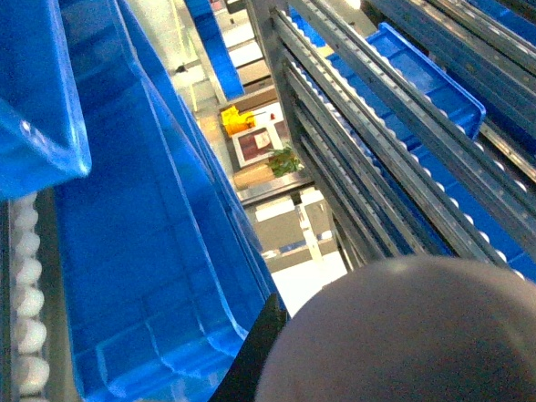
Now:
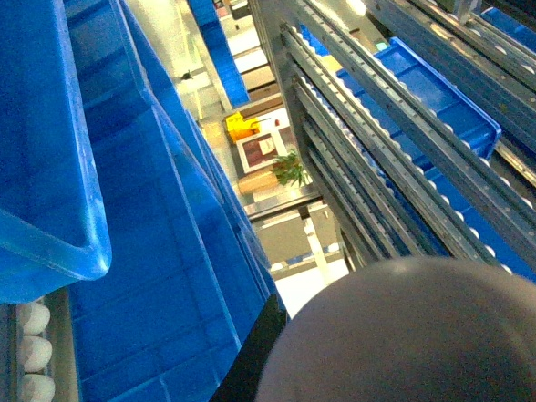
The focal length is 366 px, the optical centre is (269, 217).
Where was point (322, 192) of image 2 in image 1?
[313, 178]
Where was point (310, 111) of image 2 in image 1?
[300, 96]
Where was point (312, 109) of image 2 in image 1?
[302, 94]
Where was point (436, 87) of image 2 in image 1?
[423, 70]
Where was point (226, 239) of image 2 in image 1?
[216, 215]
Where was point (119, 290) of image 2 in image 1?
[108, 246]
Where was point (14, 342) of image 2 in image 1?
[7, 288]
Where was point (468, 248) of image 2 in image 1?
[448, 218]
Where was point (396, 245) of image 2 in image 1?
[384, 224]
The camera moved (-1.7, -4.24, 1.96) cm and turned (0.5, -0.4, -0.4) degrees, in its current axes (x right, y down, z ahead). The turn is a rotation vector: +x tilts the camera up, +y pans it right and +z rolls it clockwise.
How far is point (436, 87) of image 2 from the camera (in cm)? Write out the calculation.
Match in image 1: (423, 70)
Lens distortion: small
Without the rotation = (423, 70) rotated by (-0.5, 0.4, 0.4) degrees = (426, 74)
Parallax in y = 74 - 87 = -13 px
Pixels from centre = 74 - 217 = -143 px
Depth = (focal length × move down - pixels from centre × move ahead) / parallax = (366 × (-4.24) - (-143) × 1.96) / (-13) = (-1551.84 - (-280.28)) / (-13) = -1271.56 / (-13) = 97.8 cm
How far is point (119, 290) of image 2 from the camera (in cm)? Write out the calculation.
Match in image 1: (108, 246)
Lens distortion: small
Without the rotation = (108, 246) rotated by (-0.5, 0.4, 0.4) degrees = (111, 248)
Parallax in y = 248 - 290 = -42 px
Pixels from centre = 248 - 217 = 31 px
Depth = (focal length × move down - pixels from centre × move ahead) / parallax = (366 × (-4.24) - 31 × 1.96) / (-42) = (-1551.84 - 60.76) / (-42) = -1612.6 / (-42) = 38.4 cm
